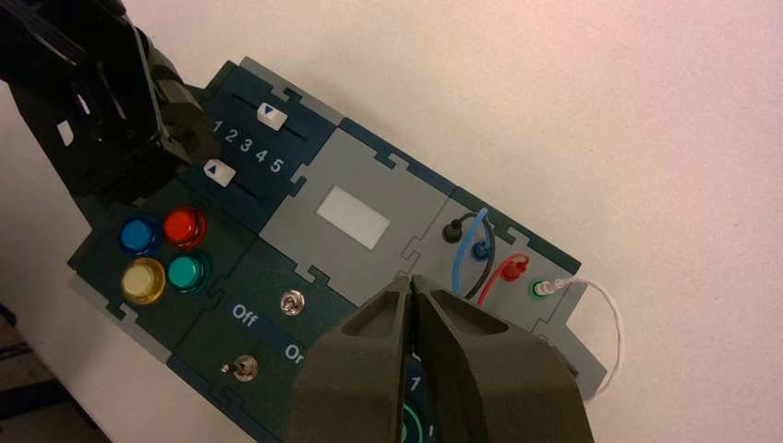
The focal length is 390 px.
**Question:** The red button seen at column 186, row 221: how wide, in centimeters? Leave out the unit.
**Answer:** 2.8

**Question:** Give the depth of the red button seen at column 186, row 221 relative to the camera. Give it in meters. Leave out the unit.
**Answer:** 0.278

